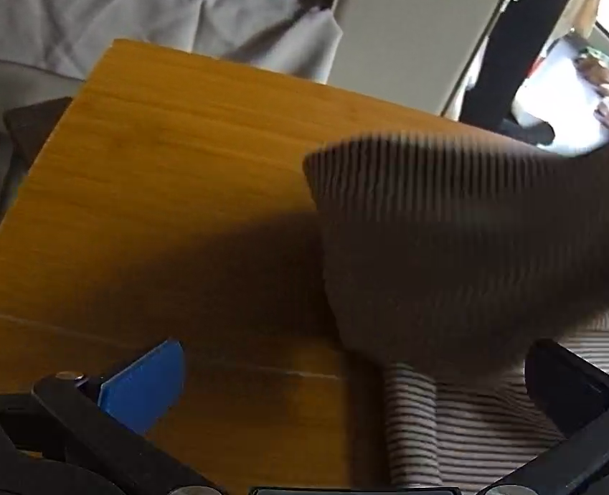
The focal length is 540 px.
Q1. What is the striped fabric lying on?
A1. The wooden table

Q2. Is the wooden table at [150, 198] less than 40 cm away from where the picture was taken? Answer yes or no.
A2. Yes

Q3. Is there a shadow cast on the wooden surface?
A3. Yes, there is a dark shadow on the wooden surface.

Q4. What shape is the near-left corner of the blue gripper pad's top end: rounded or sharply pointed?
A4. The blue pad's top end is rounded.

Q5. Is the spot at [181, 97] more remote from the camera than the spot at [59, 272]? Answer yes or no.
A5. Yes

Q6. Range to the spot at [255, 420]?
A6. The camera is 21.1 cm from the spot at [255, 420].

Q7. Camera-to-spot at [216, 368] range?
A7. The spot at [216, 368] sits about 22.3 cm away.

